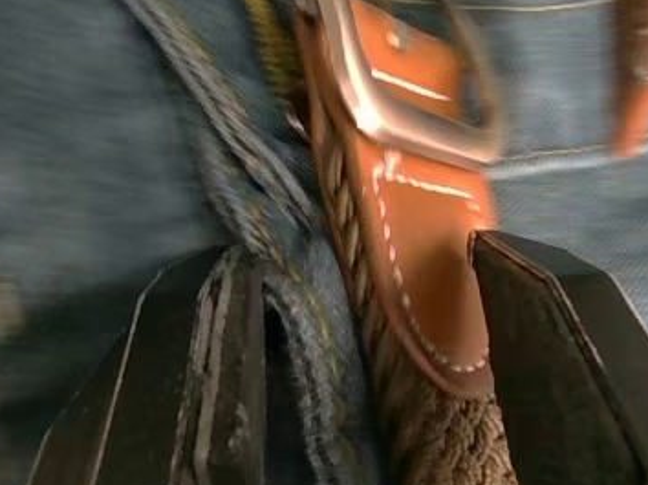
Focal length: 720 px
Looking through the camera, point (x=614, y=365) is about 6.7 cm away.
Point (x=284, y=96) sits 11.0 cm from the camera.
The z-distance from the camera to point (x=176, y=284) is 8.2 cm.
